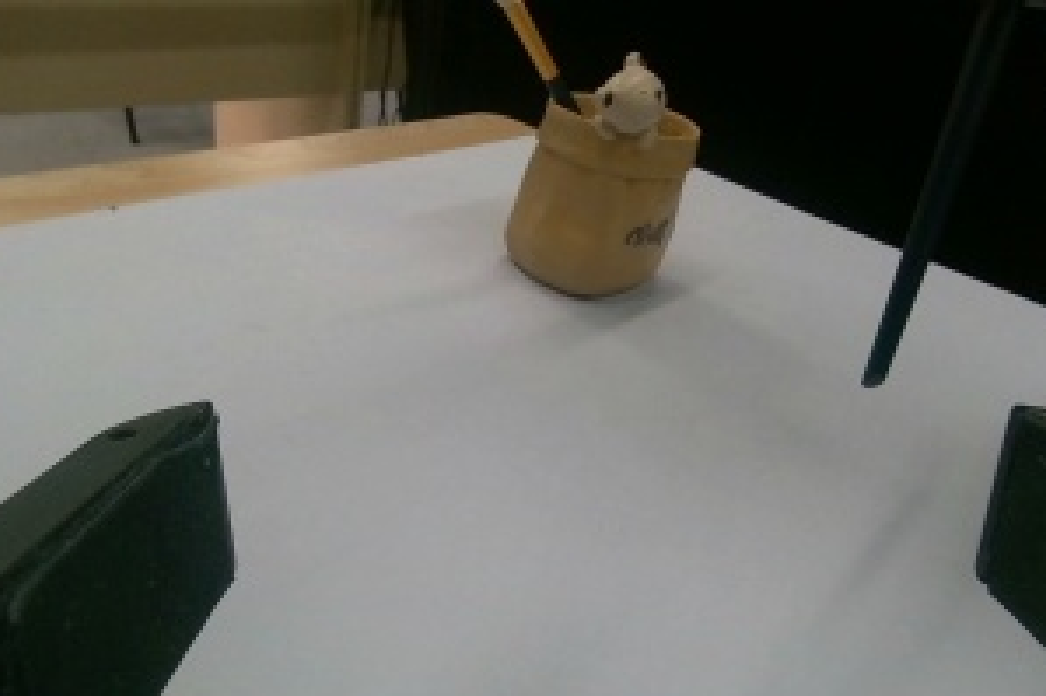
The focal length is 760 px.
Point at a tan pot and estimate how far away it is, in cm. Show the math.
Position in the image: (592, 211)
Endpoints: (568, 293), (617, 140)
Size in pixels = sqrt((617 - 568)**2 + (293 - 140)**2) = 161 px
Actual size ~ 7.1 cm
Distance = focal length * actual size / size in pixels = 760 * 7.1 / 161 = 33.5 cm
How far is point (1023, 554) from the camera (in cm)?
8.6
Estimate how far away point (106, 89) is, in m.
1.385
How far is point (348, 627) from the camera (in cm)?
18.9
